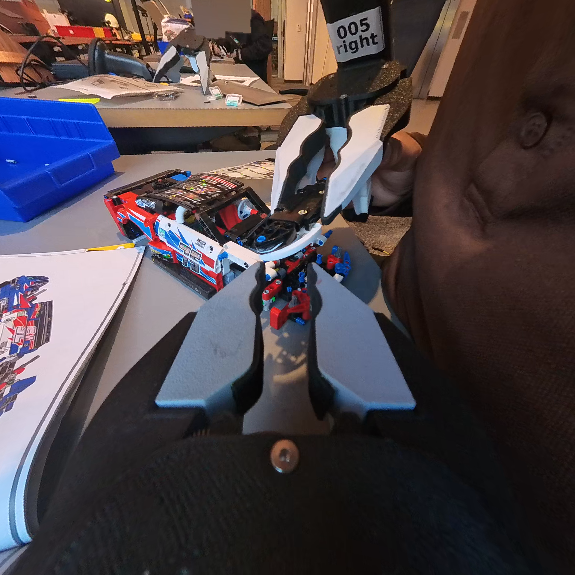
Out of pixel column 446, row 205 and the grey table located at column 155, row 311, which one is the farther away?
the grey table located at column 155, row 311
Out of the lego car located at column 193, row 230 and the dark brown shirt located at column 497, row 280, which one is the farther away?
the lego car
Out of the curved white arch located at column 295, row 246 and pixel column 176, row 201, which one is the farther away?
pixel column 176, row 201
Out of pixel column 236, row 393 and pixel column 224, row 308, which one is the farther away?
pixel column 224, row 308
